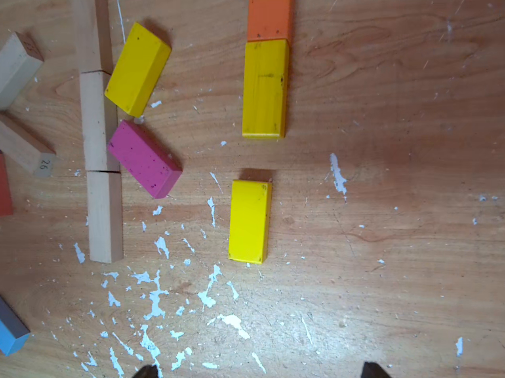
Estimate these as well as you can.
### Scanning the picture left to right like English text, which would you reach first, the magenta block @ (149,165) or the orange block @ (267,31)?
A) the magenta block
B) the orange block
A

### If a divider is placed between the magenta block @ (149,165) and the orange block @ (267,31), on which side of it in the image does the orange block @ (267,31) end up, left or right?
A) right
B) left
A

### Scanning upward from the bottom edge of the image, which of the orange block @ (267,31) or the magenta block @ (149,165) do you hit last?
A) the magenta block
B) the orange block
B

